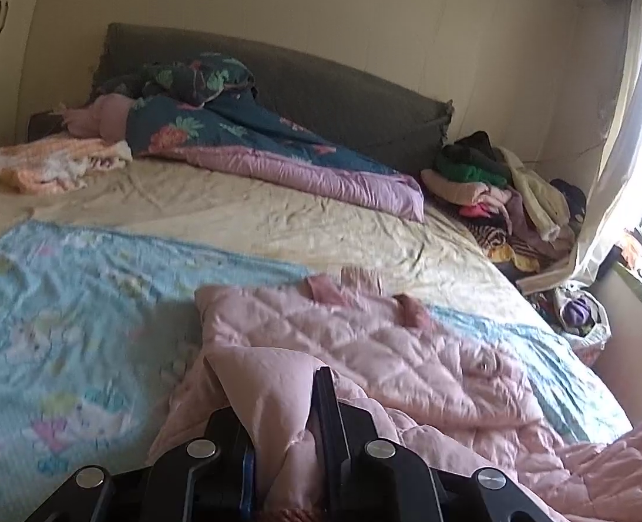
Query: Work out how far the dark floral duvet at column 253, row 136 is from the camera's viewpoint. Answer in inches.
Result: Approx. 51.5 in.
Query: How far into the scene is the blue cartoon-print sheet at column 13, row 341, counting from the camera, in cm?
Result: Approx. 31.3 cm.
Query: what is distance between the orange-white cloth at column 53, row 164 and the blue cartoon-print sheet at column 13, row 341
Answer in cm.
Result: Approx. 69.3 cm.
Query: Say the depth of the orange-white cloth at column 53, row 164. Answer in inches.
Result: Approx. 30.5 in.
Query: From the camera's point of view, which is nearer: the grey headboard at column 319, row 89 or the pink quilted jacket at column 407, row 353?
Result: The pink quilted jacket.
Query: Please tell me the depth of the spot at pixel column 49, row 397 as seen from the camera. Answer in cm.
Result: Approx. 27.2 cm.
